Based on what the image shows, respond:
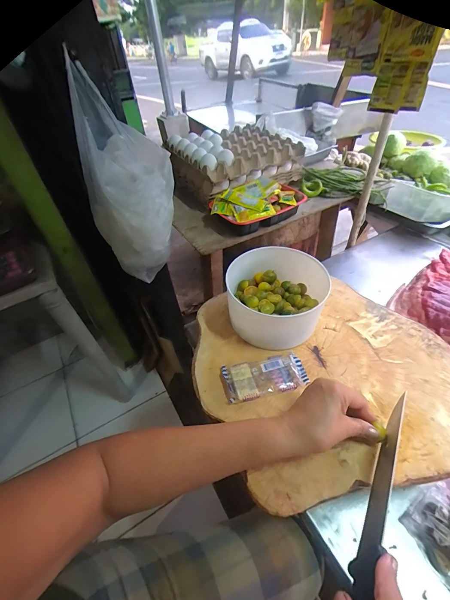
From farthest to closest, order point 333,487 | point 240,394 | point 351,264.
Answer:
point 351,264, point 240,394, point 333,487

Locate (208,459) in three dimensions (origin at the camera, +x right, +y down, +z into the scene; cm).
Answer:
(-1.9, 17.9, 31.3)

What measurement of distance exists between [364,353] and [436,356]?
4.34 inches

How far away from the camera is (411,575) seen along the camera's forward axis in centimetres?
34.3

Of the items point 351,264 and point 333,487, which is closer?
point 333,487

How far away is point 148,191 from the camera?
1.931 ft

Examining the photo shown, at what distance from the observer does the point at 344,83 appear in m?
1.014

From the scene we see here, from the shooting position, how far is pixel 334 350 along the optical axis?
0.465 meters

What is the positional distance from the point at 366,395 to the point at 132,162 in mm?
621

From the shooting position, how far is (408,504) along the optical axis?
39.0 cm

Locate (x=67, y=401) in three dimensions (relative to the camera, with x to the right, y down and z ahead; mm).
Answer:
(-737, 475, 1305)

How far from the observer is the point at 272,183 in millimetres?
643

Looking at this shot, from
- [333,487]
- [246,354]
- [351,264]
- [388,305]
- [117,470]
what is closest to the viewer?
[117,470]

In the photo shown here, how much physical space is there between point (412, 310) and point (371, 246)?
297 mm

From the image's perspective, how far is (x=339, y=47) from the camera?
0.620 meters

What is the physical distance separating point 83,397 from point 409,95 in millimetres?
1541

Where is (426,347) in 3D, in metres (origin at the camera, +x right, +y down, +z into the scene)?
(0.334, 0.079, 0.462)

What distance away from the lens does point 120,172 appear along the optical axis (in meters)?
0.602

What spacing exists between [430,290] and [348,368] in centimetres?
32.3

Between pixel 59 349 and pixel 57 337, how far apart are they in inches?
2.35

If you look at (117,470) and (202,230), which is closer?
(117,470)

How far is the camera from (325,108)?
1.057 metres

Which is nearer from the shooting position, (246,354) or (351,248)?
(246,354)
